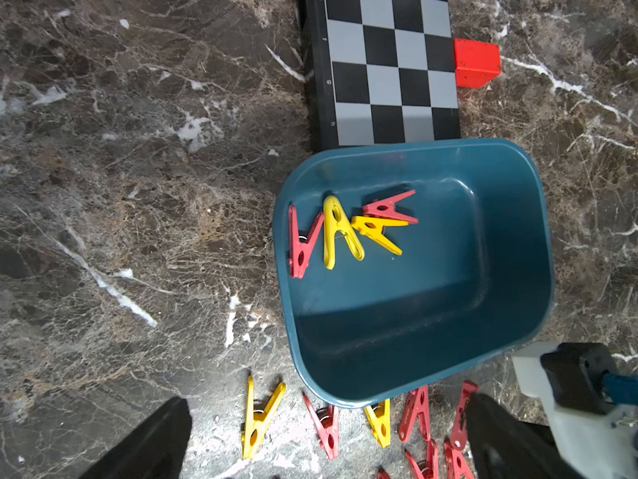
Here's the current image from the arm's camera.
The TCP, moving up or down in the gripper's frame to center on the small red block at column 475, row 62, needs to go 4.5 inches up.
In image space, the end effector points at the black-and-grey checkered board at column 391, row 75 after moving up.
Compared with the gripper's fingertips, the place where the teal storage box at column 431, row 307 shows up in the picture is higher.
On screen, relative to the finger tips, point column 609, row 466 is lower.
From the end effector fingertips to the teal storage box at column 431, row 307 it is 8.7 inches.
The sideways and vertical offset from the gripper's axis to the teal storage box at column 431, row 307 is 4.3 inches right and 3.7 inches down.
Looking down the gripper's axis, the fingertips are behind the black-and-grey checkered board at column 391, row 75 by 8.9 inches.
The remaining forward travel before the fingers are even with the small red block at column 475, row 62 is 10.5 inches.
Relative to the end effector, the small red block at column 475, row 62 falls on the right.
